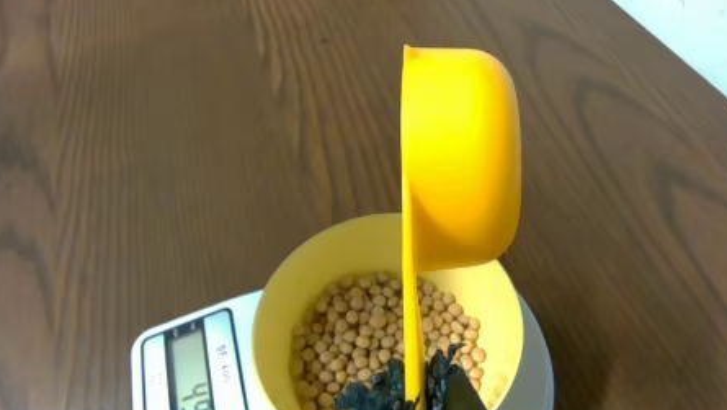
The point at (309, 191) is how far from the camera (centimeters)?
Around 39.8 cm.

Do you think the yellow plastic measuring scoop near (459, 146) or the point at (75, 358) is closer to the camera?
The yellow plastic measuring scoop near (459, 146).

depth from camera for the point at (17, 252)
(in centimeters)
Around 38.6 cm.

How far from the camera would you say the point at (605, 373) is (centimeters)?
Around 29.1 cm.

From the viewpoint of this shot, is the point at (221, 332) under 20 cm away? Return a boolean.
False

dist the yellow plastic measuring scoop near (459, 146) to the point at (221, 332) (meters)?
Around 0.227 m.

